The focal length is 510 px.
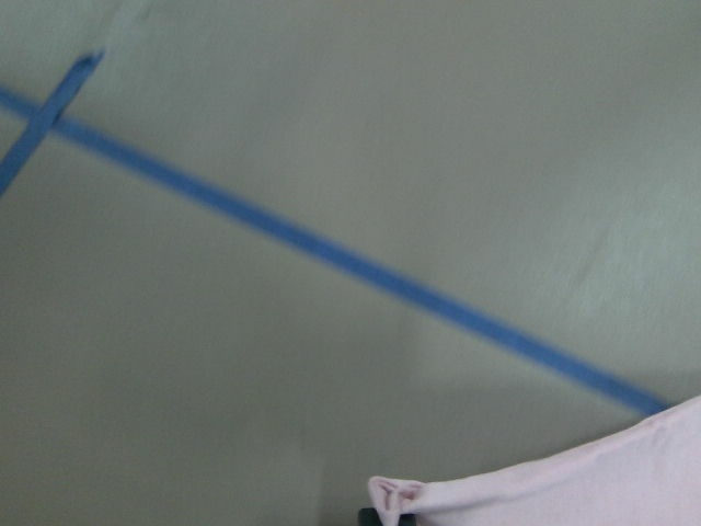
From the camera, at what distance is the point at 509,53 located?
0.945 ft

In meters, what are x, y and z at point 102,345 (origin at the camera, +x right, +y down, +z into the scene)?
(-0.105, 0.034, 0.215)

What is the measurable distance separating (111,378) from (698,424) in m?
0.253

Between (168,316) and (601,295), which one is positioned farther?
(601,295)

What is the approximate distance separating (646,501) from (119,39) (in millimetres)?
332

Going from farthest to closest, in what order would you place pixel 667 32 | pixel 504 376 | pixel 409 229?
pixel 667 32 → pixel 409 229 → pixel 504 376

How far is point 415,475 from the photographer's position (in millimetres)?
207

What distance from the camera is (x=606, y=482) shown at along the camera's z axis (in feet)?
0.691

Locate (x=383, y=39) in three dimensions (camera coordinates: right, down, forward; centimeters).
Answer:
(1.8, -12.6, 28.3)

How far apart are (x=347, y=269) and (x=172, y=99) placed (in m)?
0.126

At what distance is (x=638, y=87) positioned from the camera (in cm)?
28.8

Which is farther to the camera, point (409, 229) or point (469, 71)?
point (469, 71)

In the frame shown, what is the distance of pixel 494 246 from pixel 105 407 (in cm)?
18.6

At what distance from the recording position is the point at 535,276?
0.797ft

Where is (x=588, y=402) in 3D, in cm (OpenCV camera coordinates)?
(10.4, 6.0, 22.4)

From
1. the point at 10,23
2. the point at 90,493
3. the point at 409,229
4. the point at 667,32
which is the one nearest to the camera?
the point at 90,493

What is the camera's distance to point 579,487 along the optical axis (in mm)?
209

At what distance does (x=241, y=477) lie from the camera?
0.202 metres

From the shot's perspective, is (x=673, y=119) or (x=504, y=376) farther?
(x=673, y=119)

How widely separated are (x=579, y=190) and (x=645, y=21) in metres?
0.132

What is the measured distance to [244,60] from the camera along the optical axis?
27.1 centimetres

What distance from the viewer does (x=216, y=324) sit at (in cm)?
22.2

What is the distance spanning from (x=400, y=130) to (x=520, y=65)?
8.4cm
